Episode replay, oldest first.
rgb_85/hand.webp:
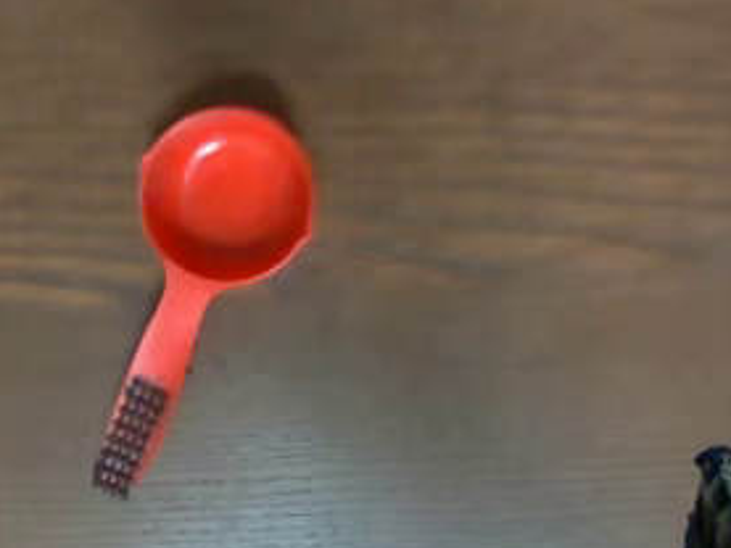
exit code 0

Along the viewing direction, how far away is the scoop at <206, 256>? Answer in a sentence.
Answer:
From the viewpoint of this photo, the scoop at <206, 256> is 0.323 m away.
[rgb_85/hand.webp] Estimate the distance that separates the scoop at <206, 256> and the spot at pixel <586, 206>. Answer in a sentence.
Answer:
A string stretched from the scoop at <206, 256> to the spot at pixel <586, 206> would measure 0.153 m.
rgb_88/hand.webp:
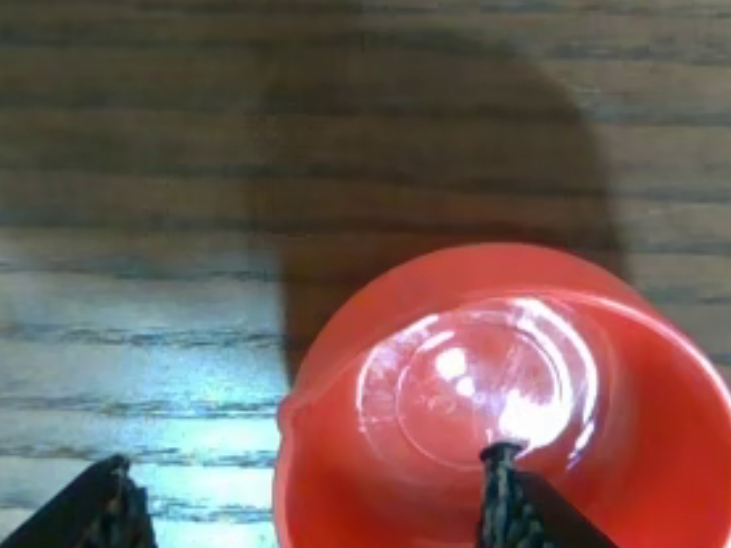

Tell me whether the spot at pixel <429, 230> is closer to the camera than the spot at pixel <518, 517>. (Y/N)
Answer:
N
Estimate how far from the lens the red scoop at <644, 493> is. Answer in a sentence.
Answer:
The z-distance from the camera to the red scoop at <644, 493> is 0.136 m.
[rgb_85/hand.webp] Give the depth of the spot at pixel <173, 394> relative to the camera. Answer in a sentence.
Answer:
The spot at pixel <173, 394> has a depth from the camera of 0.324 m.
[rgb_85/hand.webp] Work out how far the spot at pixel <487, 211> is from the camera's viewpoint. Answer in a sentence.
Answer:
The z-distance from the camera to the spot at pixel <487, 211> is 0.347 m.
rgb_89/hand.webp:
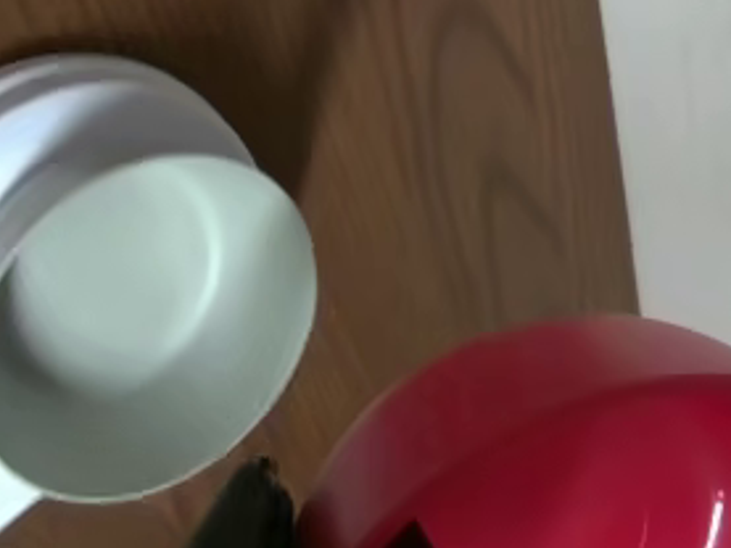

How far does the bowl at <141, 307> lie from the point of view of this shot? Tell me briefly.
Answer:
The depth of the bowl at <141, 307> is 0.312 m.
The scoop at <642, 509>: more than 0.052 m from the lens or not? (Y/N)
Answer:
Y
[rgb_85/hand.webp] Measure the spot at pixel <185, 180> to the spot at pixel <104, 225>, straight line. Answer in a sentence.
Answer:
The 3D distance between the spot at pixel <185, 180> and the spot at pixel <104, 225> comes to 0.041 m.
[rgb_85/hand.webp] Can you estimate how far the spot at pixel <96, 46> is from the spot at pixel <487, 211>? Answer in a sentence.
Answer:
A string stretched from the spot at pixel <487, 211> to the spot at pixel <96, 46> would measure 0.171 m.
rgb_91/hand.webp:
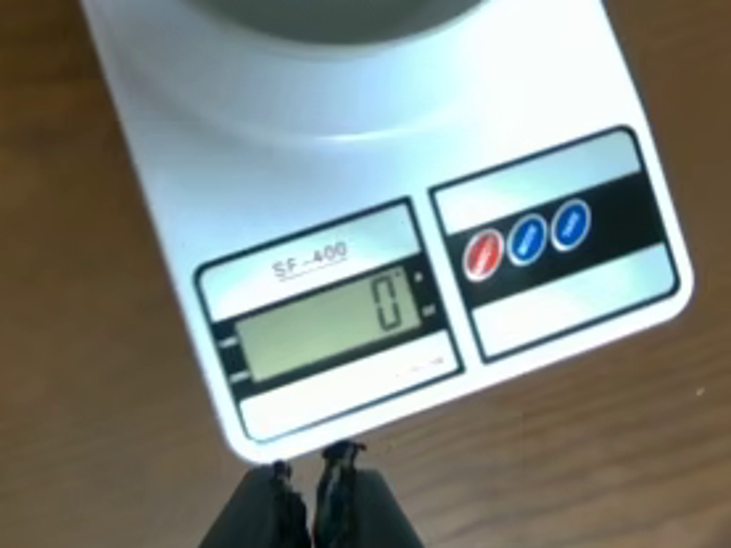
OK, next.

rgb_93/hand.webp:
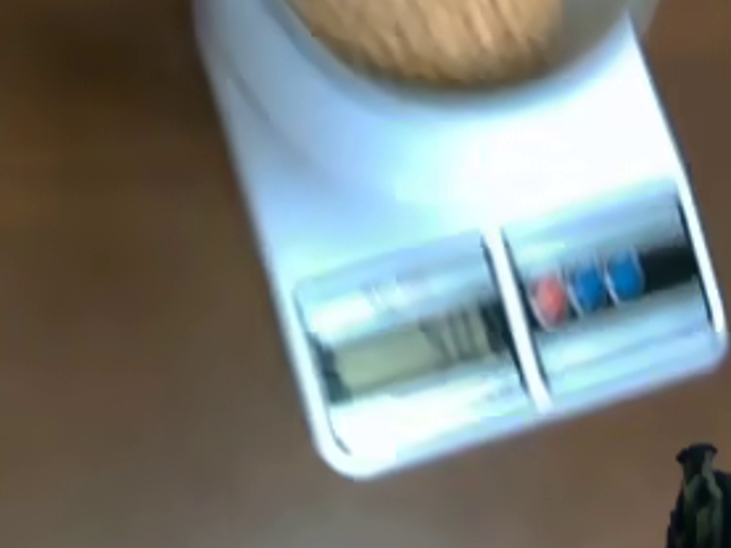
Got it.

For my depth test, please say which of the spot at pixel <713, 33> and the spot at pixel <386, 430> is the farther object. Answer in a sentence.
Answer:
Between the spot at pixel <713, 33> and the spot at pixel <386, 430>, the greater distance from the camera belongs to the spot at pixel <713, 33>.
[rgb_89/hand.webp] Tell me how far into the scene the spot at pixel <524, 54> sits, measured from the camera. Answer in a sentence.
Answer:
The spot at pixel <524, 54> lies at roughly 0.454 m from the camera.
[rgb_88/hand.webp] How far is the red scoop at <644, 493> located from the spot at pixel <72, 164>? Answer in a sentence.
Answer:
The straight-line distance between the red scoop at <644, 493> and the spot at pixel <72, 164> is 0.103 m.
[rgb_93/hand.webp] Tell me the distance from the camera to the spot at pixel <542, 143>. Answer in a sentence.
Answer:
The camera is separated from the spot at pixel <542, 143> by 0.301 m.
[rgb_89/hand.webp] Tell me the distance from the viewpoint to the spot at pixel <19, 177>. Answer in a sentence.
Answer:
The z-distance from the camera to the spot at pixel <19, 177> is 0.260 m.
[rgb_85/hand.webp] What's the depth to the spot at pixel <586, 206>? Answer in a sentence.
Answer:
Looking through the camera, the spot at pixel <586, 206> is about 0.350 m away.
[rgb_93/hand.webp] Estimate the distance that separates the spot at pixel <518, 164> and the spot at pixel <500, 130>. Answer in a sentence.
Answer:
The spot at pixel <518, 164> and the spot at pixel <500, 130> sit about 0.014 m from each other.
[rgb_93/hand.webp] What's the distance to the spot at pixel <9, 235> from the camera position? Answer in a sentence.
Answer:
The z-distance from the camera to the spot at pixel <9, 235> is 0.287 m.
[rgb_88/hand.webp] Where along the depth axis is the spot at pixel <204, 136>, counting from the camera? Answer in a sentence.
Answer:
The spot at pixel <204, 136> lies at roughly 0.134 m from the camera.
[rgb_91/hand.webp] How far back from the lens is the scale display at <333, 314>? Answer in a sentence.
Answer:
The camera is separated from the scale display at <333, 314> by 0.253 m.
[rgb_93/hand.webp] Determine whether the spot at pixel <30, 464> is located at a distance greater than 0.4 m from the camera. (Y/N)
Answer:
N
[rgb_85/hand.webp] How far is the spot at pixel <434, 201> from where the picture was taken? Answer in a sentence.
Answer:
In camera coordinates, the spot at pixel <434, 201> has a depth of 0.346 m.
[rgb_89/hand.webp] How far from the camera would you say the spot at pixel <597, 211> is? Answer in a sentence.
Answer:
The range from the camera to the spot at pixel <597, 211> is 0.566 m.
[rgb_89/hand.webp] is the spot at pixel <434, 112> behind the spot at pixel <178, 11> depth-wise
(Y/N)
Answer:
Y
